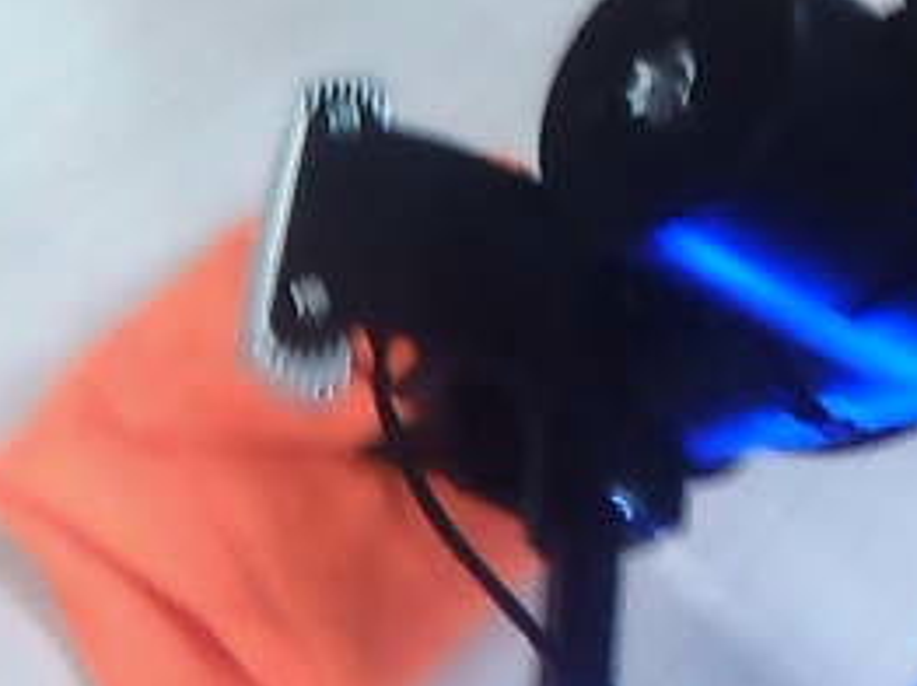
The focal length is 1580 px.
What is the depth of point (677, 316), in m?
0.339
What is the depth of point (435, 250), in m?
0.345
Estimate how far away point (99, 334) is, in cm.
46.5
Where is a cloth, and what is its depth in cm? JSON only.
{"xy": [225, 540], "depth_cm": 42.9}
